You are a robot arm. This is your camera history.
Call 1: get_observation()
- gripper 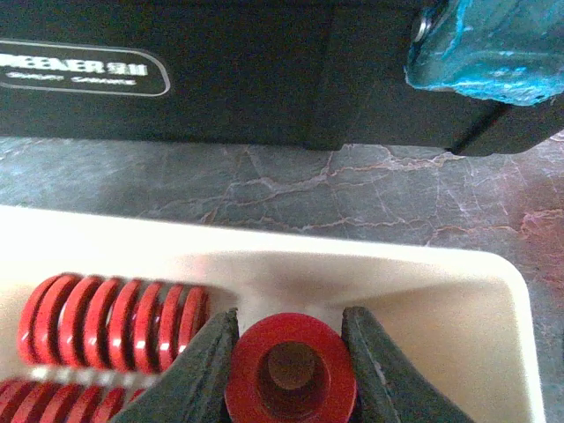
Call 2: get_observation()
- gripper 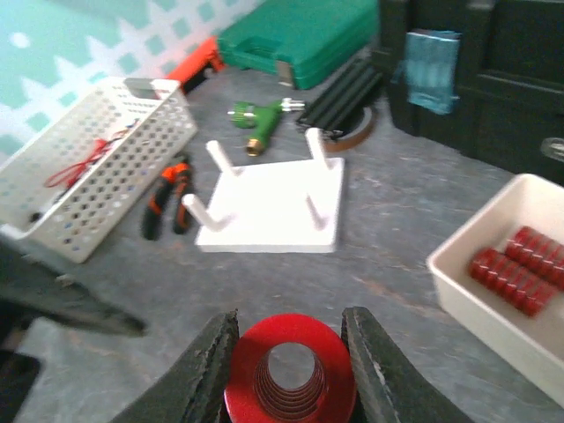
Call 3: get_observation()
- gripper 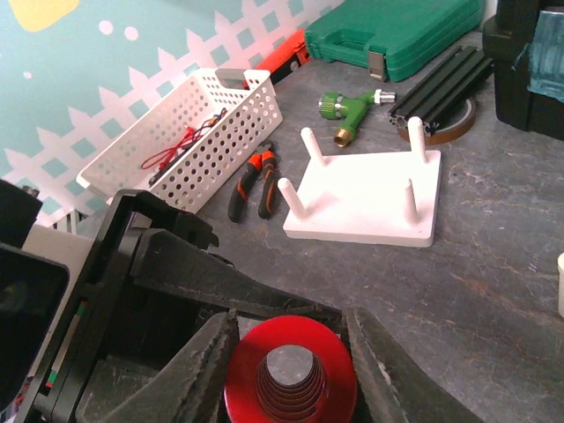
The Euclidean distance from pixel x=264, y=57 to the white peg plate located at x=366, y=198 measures 445 mm.
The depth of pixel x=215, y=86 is 626 mm.
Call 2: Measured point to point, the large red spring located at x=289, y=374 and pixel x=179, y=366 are 252 mm apart.
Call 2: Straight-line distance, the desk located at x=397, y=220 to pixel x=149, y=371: 285 mm.
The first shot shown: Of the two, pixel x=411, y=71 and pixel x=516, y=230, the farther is pixel x=516, y=230.
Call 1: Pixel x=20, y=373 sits 108 mm from the camera.
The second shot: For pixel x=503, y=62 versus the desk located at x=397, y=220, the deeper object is the desk located at x=397, y=220.
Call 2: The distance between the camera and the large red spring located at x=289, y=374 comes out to 288 mm.
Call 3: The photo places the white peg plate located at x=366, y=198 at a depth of 376 mm.
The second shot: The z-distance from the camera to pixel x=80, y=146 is 594 mm.
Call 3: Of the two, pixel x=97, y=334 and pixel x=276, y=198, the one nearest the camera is pixel x=97, y=334.
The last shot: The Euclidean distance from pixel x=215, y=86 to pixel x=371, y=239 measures 432 mm.
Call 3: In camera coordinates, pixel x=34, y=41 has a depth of 497 mm.
